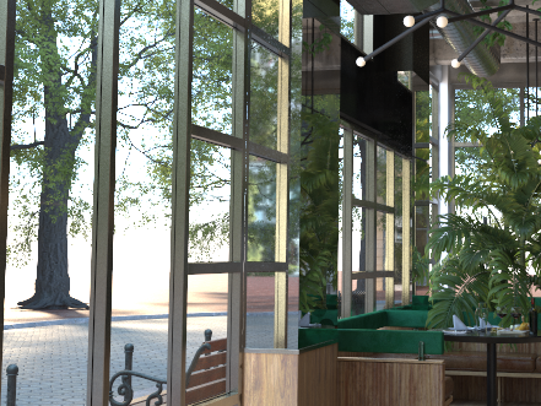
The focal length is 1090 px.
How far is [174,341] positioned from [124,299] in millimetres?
688

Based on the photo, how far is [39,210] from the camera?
4888mm

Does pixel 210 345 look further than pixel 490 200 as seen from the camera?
No

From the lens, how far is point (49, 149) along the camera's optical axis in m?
4.96

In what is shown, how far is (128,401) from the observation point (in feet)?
18.9

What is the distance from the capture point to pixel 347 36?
9.96m

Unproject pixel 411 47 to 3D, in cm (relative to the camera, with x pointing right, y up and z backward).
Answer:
(145, 160, -1106)

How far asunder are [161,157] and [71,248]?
1119mm

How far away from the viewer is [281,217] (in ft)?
23.7

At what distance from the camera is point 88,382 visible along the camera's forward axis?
5.34 metres

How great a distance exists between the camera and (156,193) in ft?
19.9

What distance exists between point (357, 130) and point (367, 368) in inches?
119

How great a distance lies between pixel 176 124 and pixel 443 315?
16.5 feet

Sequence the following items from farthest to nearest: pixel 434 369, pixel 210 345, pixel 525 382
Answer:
pixel 525 382 → pixel 434 369 → pixel 210 345

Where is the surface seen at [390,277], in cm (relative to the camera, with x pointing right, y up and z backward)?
(122, -75, -1102)

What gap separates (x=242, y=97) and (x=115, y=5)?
193cm

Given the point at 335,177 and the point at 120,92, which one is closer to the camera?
the point at 120,92

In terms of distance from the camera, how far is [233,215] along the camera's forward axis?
7.25m

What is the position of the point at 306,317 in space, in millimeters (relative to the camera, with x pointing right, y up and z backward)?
(242, -758, -7316)

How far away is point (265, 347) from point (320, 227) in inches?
38.6

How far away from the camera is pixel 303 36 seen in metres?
7.27

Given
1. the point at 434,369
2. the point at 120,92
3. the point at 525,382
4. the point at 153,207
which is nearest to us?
the point at 120,92

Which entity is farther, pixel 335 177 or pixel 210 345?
pixel 335 177
